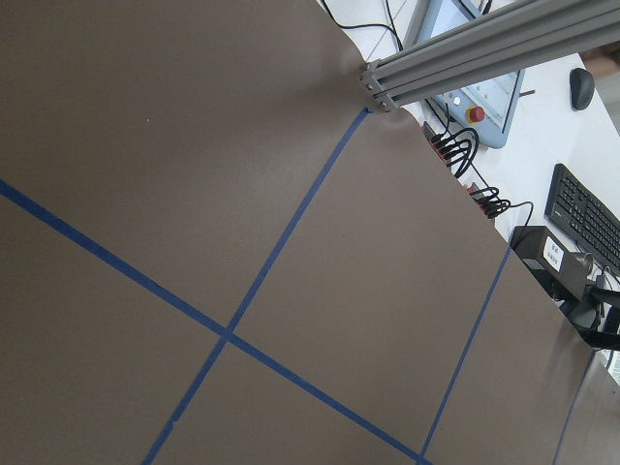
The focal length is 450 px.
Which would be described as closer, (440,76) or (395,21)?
(440,76)

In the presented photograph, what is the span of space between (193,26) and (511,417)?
0.812 m

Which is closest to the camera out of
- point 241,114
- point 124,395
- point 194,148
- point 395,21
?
point 124,395

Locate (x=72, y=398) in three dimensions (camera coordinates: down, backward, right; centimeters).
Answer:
(15.2, -41.5, -22.0)

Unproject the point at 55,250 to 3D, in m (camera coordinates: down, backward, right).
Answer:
(0.014, -0.407, -0.231)

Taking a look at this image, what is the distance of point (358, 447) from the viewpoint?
0.611 metres

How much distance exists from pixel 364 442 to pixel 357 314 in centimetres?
17.7

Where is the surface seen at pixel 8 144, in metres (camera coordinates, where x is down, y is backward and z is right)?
(-0.077, -0.386, -0.260)

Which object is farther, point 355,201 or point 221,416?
point 355,201

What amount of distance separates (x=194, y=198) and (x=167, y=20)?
7.23 inches

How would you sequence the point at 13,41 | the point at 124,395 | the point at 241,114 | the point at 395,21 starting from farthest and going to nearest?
the point at 395,21
the point at 241,114
the point at 124,395
the point at 13,41

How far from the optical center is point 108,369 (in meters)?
0.432

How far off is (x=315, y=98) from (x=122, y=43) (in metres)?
0.229

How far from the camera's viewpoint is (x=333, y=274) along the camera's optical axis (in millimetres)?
585

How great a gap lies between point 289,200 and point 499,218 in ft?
1.986

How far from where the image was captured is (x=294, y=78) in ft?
1.801

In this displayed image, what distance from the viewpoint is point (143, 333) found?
0.451 metres

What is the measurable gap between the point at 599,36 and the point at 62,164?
50.5 centimetres

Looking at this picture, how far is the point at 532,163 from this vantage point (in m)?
1.045

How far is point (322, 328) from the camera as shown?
0.574 metres

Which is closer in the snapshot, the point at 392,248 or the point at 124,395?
the point at 124,395

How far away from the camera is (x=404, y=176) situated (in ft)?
2.154

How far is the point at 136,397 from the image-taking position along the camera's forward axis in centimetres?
44.7
